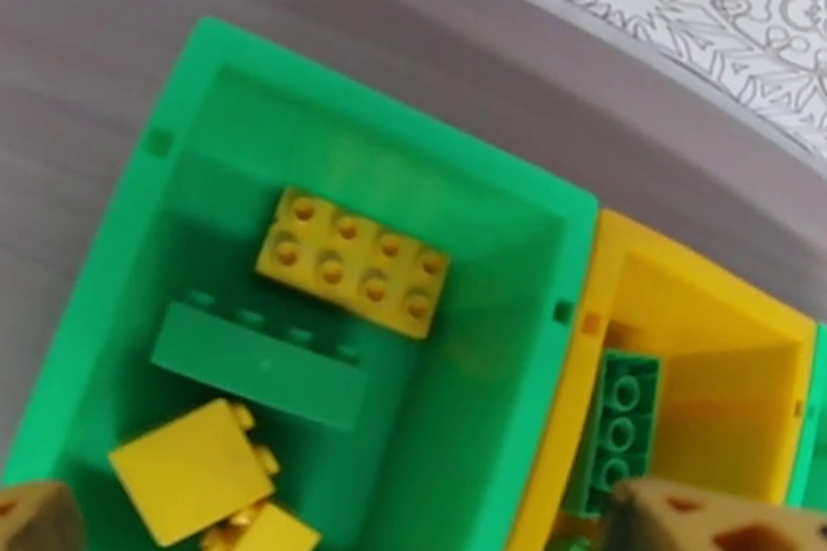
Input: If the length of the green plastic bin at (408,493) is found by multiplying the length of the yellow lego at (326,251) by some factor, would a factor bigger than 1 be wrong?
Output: no
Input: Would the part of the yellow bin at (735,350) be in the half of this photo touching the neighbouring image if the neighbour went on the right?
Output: yes
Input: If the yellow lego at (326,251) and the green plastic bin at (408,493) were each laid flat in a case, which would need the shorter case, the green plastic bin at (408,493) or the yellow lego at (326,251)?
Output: the yellow lego
